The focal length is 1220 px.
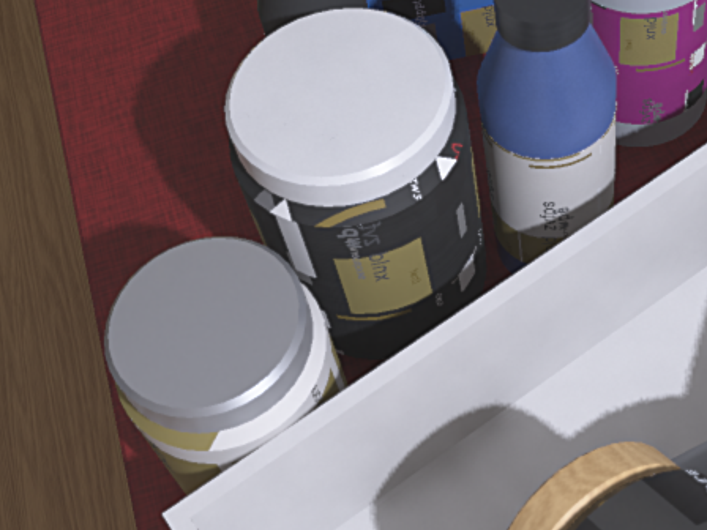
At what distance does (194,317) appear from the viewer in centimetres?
37.7

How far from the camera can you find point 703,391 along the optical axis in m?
0.438

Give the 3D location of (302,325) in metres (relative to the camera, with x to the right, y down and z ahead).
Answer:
(-0.016, 0.018, 0.370)

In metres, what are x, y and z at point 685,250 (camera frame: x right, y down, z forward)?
(0.121, -0.005, 0.443)

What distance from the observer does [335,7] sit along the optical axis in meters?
0.456

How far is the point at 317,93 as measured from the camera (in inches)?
15.50

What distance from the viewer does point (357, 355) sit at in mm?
464

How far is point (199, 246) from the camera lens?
0.391 m

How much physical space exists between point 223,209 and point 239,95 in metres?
0.129

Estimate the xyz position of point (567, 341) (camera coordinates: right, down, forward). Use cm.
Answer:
(7.7, 2.8, 43.8)

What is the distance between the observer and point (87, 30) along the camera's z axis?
595 millimetres

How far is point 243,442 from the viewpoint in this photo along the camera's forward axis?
1.224ft

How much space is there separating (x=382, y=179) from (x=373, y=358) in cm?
10.7

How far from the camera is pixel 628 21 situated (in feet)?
1.454

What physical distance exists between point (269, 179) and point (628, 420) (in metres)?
0.159
